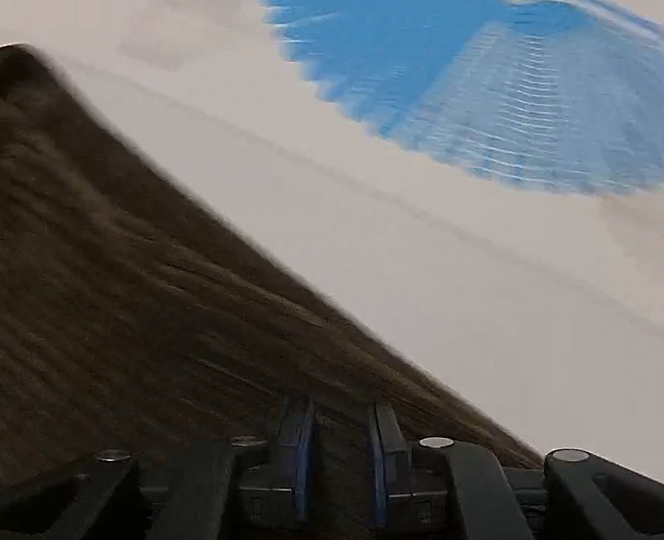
> Tell me the distance from the camera to the surface at (19, 370). I need it in inches.
5.8 inches
> Tell me the distance from the camera to the surface at (601, 42). I need it in inches.
11.3 inches
> Tell me the distance from the camera to the surface at (343, 372). I need it in inches.
5.8 inches
> Tell me the distance from the camera to the surface at (351, 28). I need it in inches.
10.8 inches
> Tell me the distance from the camera to the surface at (106, 135). I need it in inches.
8.4 inches
> Tell me the distance from the camera to the surface at (296, 254). I need it in inches.
8.6 inches
> I'd like to know the distance between the surface at (19, 370) and the surface at (296, 254). I need it in inches.
4.2 inches
> how far the surface at (601, 42) from the surface at (343, 372)
I need it in inches.
9.6 inches
